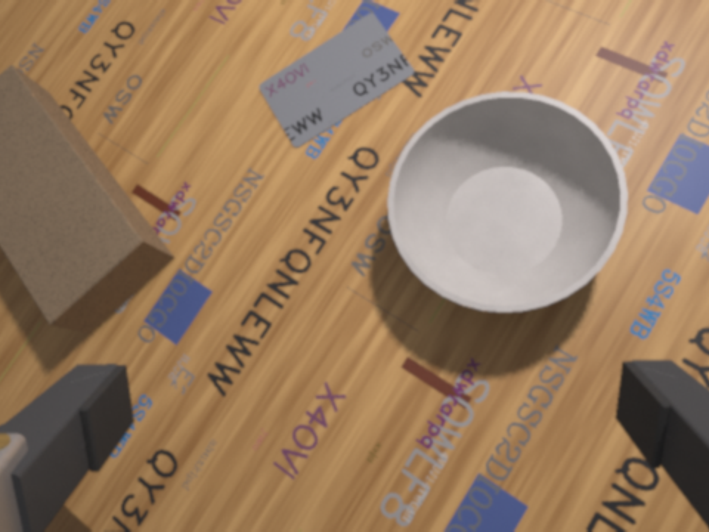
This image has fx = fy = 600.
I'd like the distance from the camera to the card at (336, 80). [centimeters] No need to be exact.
The camera is 37 cm from the card at (336, 80).
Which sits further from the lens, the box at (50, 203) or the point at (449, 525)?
the box at (50, 203)
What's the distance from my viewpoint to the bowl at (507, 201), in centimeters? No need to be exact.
Roughly 32 cm.
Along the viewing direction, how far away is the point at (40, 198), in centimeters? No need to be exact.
The depth is 36 cm.
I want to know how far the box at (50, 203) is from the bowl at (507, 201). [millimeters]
Somewhere around 261 mm.
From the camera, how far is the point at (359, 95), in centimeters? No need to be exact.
It's 36 cm away.
